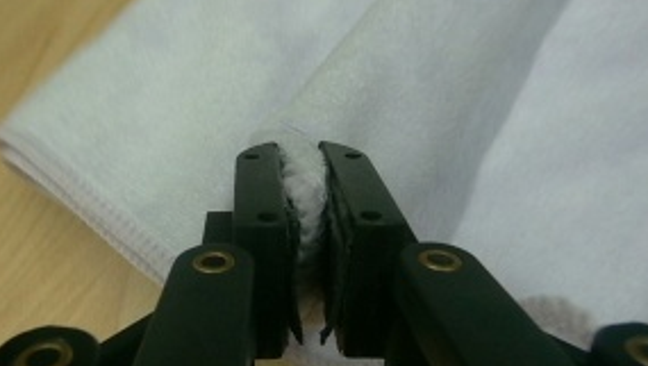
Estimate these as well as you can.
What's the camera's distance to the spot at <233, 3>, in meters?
0.203m or so.
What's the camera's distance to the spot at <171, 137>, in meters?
0.171m or so.
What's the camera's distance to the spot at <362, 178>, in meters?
0.098m or so.
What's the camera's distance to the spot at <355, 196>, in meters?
0.091m or so.
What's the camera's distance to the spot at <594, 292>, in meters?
0.132m or so.
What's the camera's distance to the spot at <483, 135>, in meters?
0.168m or so.
